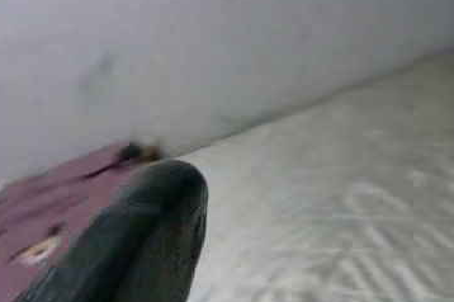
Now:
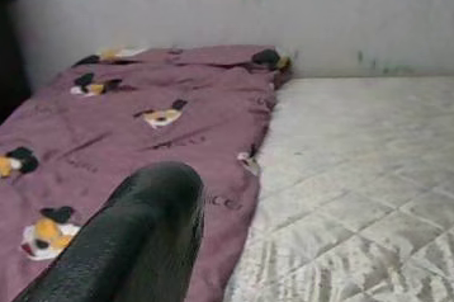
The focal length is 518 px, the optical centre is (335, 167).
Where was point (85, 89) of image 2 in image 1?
out of view
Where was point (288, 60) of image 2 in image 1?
[152, 147]
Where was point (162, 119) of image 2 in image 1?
[42, 251]
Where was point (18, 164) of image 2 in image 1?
out of view
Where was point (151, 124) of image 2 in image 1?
[31, 262]
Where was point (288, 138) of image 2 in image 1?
hidden
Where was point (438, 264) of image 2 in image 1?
[348, 286]
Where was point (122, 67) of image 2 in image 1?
out of view
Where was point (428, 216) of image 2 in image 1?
[326, 244]
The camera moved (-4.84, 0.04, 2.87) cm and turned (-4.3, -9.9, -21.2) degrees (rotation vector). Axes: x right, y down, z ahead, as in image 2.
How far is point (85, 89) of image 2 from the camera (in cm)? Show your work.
Same point in image 1: out of view, so can't triangulate
Depth ≈ 123.2 cm
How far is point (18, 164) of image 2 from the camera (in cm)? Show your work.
Same point in image 1: out of view, so can't triangulate
Depth ≈ 93.8 cm
